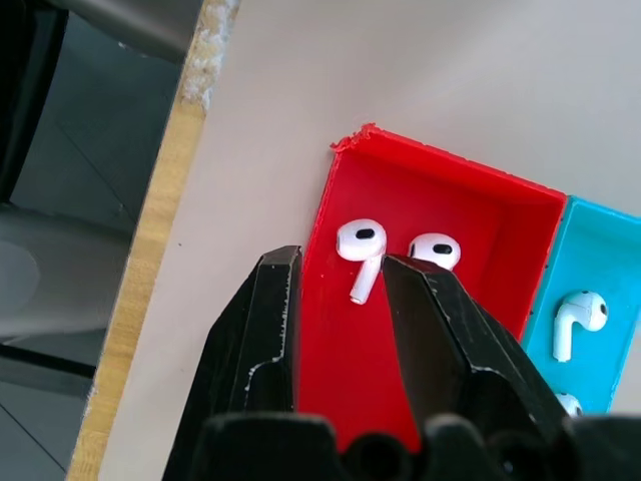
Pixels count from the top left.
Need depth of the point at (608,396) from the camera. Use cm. 18.2cm
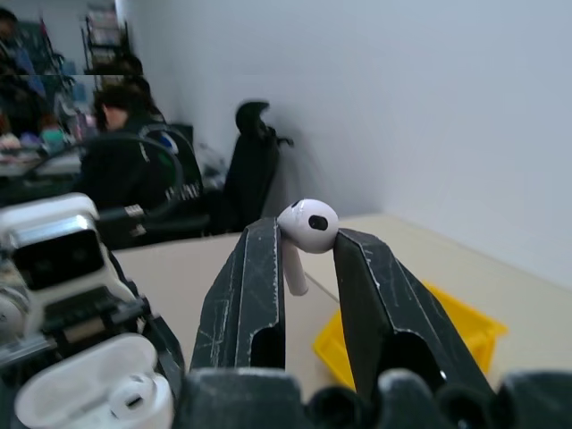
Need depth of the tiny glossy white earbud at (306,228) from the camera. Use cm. 9.4cm
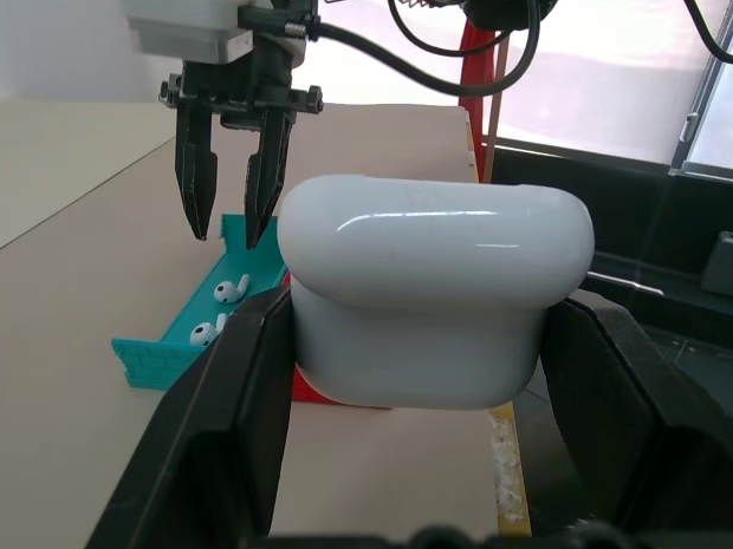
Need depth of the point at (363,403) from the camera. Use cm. 9.5cm
